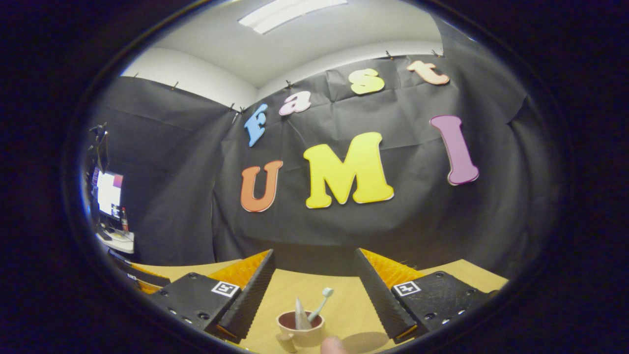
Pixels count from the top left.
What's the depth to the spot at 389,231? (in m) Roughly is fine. Approx. 0.46 m
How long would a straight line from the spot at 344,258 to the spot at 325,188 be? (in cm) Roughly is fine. Approx. 32 cm
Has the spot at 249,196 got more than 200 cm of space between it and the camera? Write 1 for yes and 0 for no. 0
